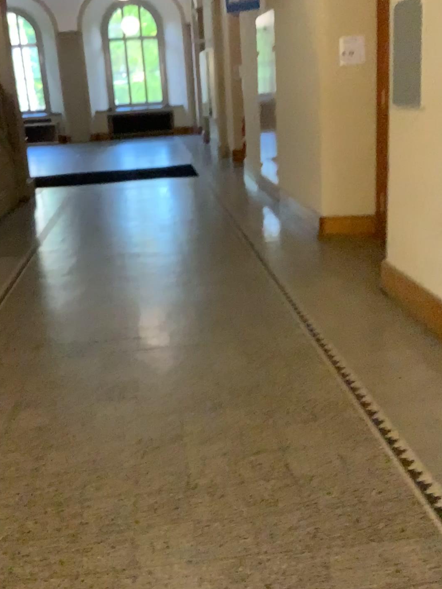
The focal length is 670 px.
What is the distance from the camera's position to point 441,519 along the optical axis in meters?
2.29

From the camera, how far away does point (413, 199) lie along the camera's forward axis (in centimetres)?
400

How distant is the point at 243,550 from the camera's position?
86.0 inches

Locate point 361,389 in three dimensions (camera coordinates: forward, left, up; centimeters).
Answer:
(322, -66, -45)

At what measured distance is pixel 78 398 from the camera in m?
3.29

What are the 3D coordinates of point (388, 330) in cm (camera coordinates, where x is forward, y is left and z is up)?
(394, -97, -21)

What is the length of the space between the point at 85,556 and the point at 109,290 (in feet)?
9.45

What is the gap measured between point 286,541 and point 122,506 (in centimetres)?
60

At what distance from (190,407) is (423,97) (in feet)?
6.96

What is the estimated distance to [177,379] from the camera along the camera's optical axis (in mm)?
3442

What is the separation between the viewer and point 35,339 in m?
4.06

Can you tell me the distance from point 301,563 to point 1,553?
3.22ft

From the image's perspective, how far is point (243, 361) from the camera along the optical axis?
3.63 m

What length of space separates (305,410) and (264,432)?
0.86 feet

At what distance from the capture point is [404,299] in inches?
166

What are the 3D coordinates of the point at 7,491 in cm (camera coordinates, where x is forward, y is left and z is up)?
(255, 82, -75)

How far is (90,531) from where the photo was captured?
2.30 meters
